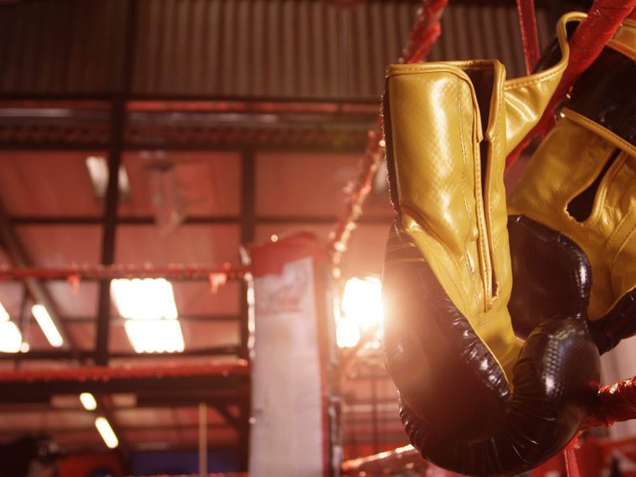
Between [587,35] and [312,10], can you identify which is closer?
[587,35]

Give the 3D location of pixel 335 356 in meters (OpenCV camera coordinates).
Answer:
(0.05, 0.34, 1.95)

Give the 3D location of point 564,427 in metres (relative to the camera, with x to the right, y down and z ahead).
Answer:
(0.25, 0.19, 0.66)

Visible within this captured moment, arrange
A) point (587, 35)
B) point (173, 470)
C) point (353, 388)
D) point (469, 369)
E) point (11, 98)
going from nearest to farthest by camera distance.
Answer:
1. point (469, 369)
2. point (587, 35)
3. point (11, 98)
4. point (353, 388)
5. point (173, 470)

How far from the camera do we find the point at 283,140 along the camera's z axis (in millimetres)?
5057

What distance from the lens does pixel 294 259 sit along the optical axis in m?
1.98

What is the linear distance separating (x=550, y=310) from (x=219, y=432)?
7117 millimetres

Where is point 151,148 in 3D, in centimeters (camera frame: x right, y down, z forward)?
(-121, -66, 500)

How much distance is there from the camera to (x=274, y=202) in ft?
17.2

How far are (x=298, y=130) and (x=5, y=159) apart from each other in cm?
218

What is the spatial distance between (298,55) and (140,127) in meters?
1.30

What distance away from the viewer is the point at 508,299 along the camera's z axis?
746mm

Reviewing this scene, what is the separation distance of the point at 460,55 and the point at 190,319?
2.97m

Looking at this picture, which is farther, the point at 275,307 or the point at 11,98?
the point at 11,98

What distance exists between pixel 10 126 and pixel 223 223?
162cm

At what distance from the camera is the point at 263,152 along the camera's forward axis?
5.11 metres

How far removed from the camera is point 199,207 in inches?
205

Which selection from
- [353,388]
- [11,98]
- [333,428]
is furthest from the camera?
[353,388]

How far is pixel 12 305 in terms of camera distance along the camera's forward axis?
239 inches

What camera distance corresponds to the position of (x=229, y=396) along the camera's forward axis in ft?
16.1

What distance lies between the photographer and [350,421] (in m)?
6.66

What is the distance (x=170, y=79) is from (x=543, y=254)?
4.62m
